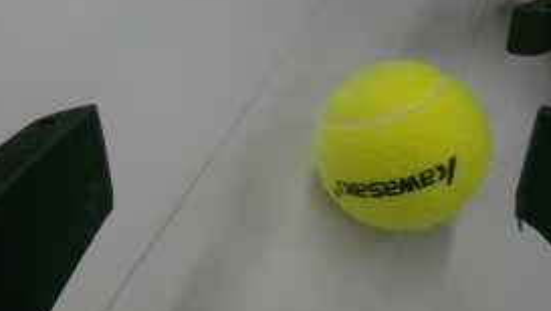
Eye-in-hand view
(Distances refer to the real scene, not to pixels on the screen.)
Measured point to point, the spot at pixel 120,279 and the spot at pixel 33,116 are 3.2 inches apart.
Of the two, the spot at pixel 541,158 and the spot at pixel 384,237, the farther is the spot at pixel 384,237.
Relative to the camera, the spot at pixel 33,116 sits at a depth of 7.4 inches.
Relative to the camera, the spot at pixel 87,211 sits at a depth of 3.3 inches.
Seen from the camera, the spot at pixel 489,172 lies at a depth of 8.7 inches.
